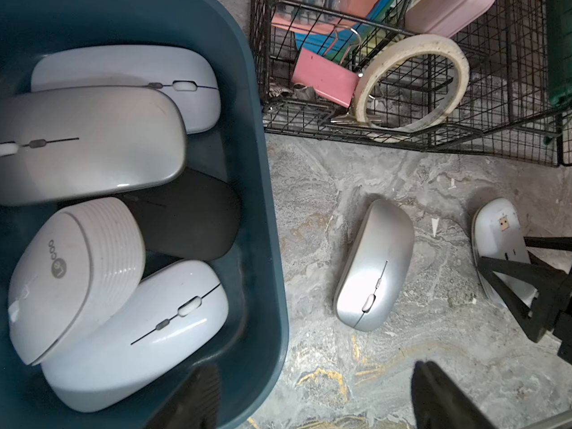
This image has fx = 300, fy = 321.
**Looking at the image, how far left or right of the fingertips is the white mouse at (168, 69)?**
98 mm to the left

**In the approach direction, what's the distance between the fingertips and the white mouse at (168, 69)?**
155 mm

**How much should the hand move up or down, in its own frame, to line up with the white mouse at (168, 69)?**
71 mm up

